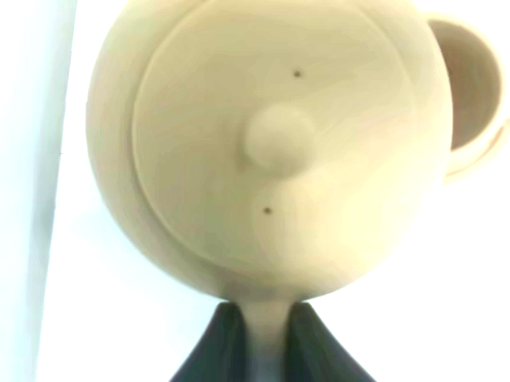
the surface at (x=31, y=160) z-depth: 0.277 meters
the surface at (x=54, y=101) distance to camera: 0.273 meters
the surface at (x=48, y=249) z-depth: 0.283 meters
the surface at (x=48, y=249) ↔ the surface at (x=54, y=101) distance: 0.085 meters
